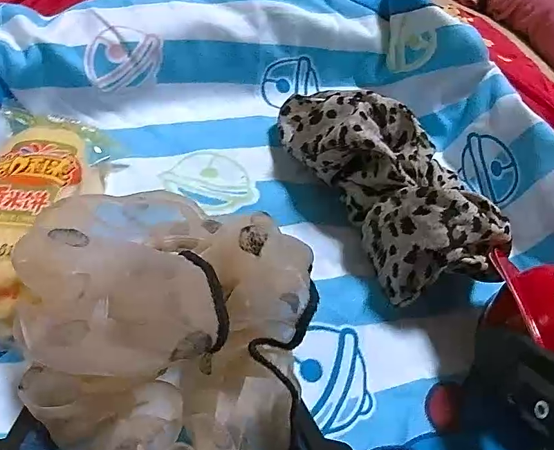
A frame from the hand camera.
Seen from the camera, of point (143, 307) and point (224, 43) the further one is point (224, 43).
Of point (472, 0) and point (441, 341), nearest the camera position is point (441, 341).
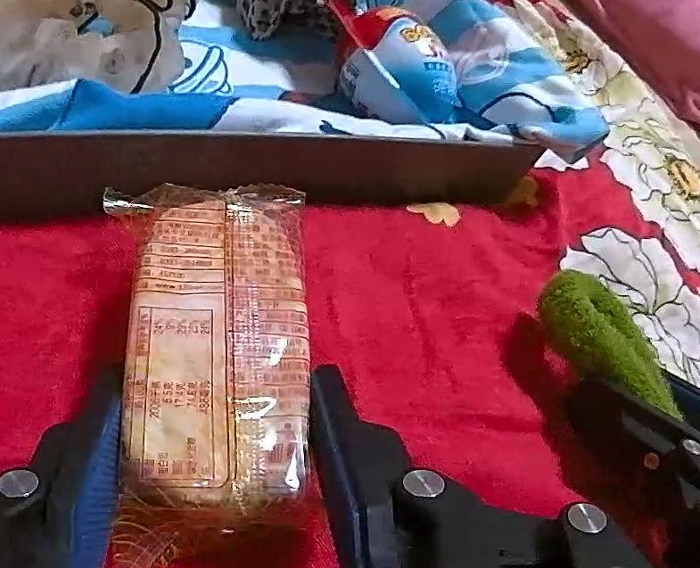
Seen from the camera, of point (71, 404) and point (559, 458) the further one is point (559, 458).
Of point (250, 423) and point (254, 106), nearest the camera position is point (250, 423).
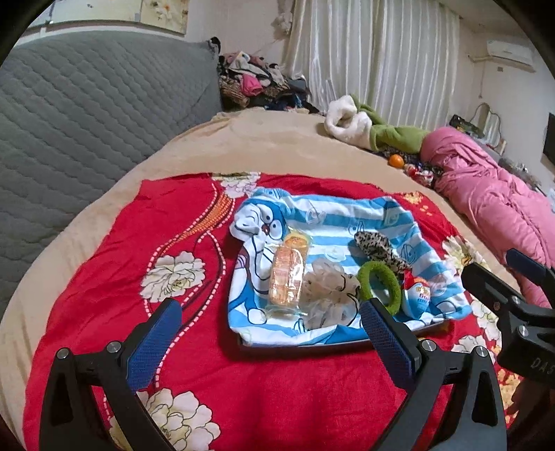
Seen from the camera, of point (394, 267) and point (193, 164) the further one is point (193, 164).
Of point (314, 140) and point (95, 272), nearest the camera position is point (95, 272).
